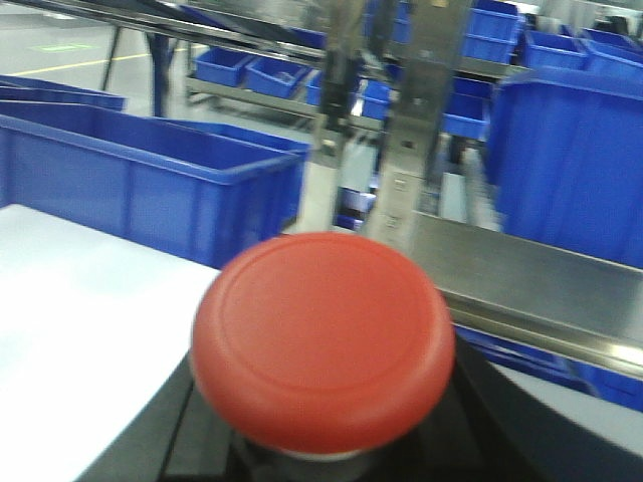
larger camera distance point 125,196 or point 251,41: Point 251,41.
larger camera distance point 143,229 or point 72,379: Point 143,229.
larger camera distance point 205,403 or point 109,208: Point 109,208.
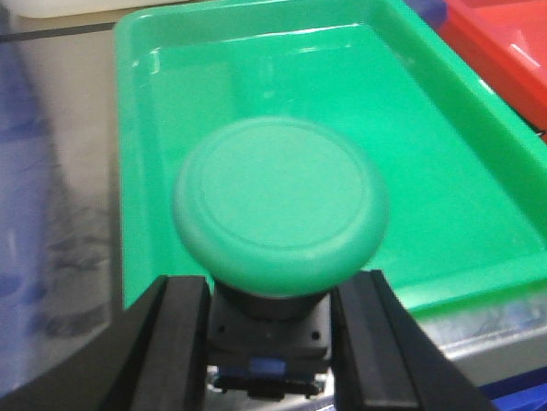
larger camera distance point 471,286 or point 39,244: Point 39,244.
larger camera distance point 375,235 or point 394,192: Point 394,192.
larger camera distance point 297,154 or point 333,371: Point 333,371.
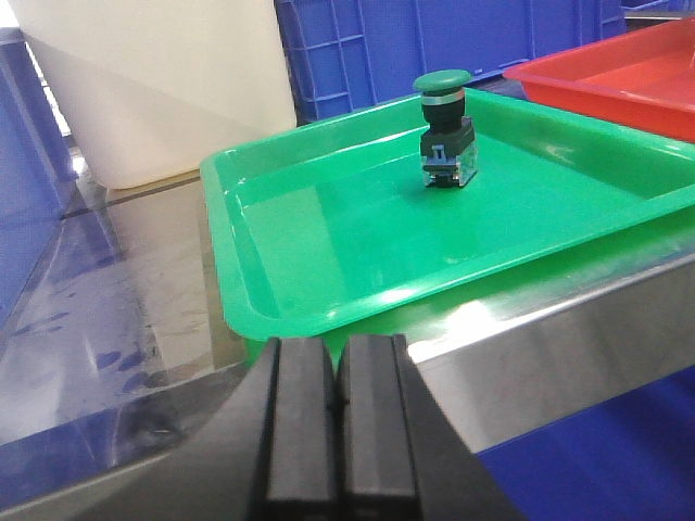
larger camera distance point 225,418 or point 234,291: Point 234,291.
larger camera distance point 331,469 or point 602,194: Point 602,194.
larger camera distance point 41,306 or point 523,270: Point 41,306.
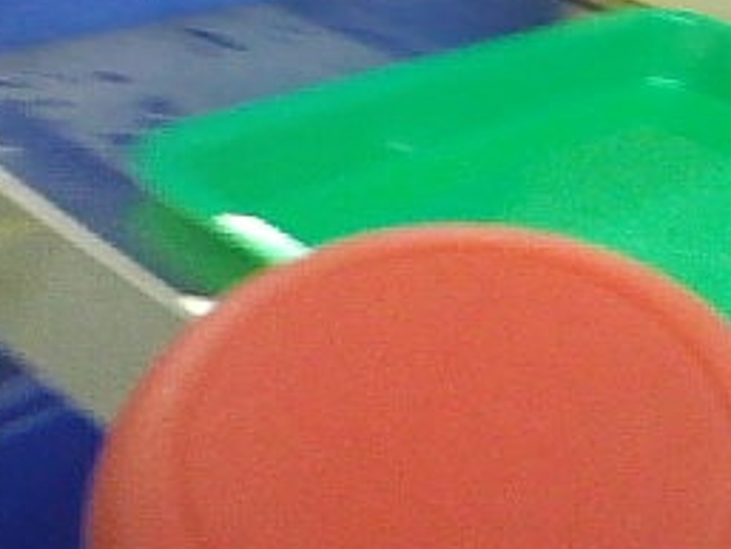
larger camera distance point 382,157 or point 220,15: Point 220,15.
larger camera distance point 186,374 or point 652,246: Point 652,246.
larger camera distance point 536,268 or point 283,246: Point 283,246.
